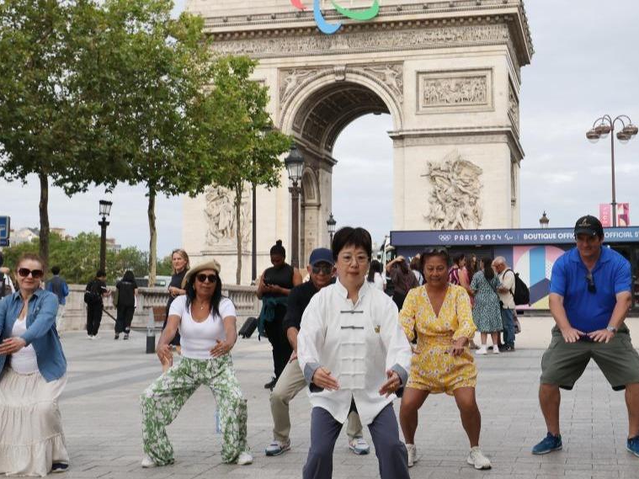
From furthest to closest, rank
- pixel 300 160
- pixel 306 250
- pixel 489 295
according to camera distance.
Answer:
pixel 306 250
pixel 300 160
pixel 489 295

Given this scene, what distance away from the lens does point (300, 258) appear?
150 ft

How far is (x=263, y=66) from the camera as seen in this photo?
43.1m

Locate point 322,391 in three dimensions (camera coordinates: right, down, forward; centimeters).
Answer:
(2, 77, 494)

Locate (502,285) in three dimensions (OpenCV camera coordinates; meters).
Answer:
(3.26, 0.83, 17.33)

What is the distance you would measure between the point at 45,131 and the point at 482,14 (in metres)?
20.3

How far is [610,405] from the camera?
9.97 metres

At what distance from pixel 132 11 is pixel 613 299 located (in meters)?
30.6

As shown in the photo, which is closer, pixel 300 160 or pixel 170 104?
pixel 300 160

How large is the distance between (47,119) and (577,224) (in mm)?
23556

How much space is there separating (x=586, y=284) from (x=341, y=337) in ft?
8.81

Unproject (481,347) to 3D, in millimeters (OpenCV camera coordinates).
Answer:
(2933, 1955, 17610)

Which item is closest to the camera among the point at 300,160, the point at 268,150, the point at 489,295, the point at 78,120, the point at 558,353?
the point at 558,353

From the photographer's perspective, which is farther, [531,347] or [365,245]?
[531,347]

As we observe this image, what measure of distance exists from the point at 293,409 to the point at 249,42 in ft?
114

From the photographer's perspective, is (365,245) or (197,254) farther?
(197,254)

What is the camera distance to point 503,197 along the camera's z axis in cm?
3948

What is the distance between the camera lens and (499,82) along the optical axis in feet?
131

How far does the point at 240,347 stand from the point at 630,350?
553 inches

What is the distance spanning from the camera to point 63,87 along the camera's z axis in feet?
98.0

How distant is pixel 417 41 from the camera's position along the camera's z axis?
41301mm

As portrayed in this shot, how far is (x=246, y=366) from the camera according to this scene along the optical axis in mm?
15584

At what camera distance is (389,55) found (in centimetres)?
4172
